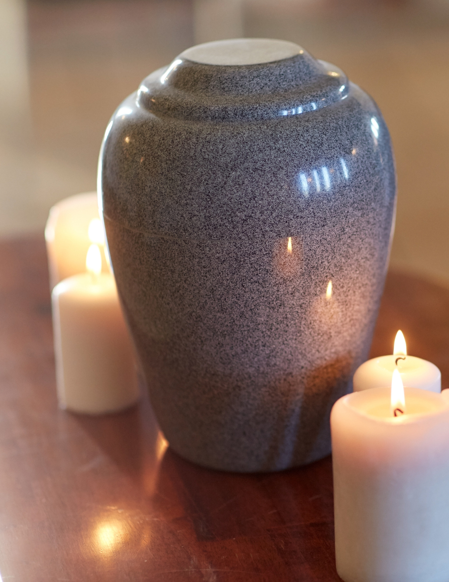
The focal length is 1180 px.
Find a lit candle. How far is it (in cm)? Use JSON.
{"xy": [92, 342], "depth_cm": 80.4}
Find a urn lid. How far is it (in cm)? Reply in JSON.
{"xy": [242, 82], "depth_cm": 66.5}
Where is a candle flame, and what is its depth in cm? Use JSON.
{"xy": [397, 394], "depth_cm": 62.2}
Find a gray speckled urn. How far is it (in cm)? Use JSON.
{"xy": [249, 245], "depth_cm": 65.1}
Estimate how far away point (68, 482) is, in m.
0.733
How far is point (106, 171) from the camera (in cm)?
69.8
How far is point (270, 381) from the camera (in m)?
0.698
